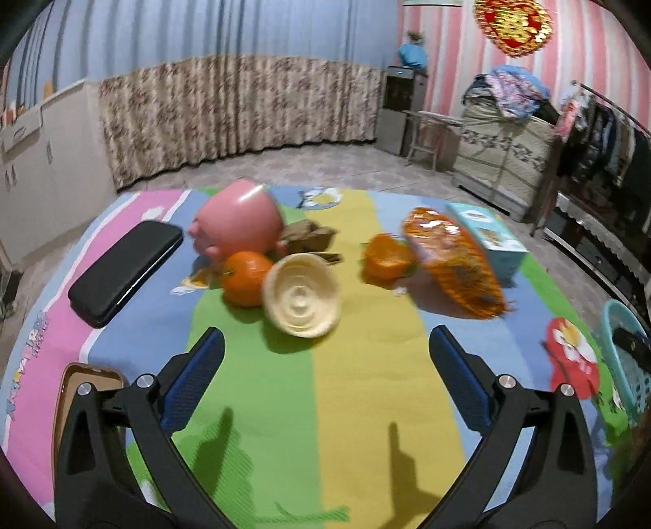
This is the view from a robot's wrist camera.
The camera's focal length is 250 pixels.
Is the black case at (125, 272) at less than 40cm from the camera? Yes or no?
Yes.
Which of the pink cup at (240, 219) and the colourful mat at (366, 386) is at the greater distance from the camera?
The pink cup.
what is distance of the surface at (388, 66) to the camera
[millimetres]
2092mm.
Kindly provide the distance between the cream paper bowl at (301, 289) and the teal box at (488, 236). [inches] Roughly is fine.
8in.
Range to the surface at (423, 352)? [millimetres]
178mm.
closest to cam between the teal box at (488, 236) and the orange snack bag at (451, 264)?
The orange snack bag.
